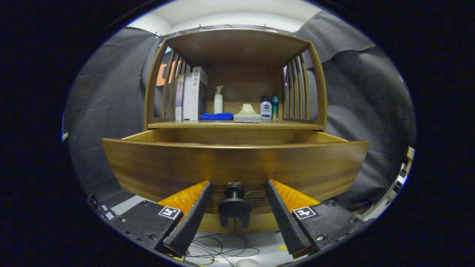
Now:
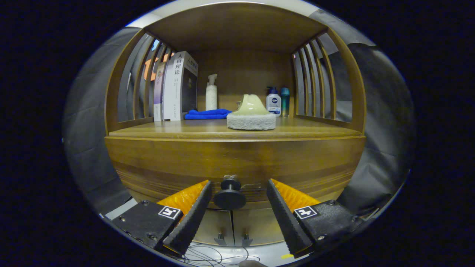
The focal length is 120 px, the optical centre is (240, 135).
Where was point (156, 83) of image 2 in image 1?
[177, 90]
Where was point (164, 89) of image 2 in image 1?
[184, 95]
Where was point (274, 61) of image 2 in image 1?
[268, 74]
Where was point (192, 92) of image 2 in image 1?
[204, 99]
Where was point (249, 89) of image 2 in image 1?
[247, 97]
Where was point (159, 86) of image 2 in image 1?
[180, 93]
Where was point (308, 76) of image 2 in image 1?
[292, 86]
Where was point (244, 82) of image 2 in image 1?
[244, 91]
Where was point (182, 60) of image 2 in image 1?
[198, 74]
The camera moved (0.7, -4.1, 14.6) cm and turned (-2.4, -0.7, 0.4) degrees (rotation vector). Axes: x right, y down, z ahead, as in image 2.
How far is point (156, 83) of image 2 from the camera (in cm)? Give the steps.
Match in image 1: (177, 90)
Lens distortion: too large to triangulate
Estimated depth ≈ 27.9 cm
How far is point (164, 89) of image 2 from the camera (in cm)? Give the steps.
Match in image 1: (184, 95)
Lens distortion: too large to triangulate
Estimated depth ≈ 29.2 cm
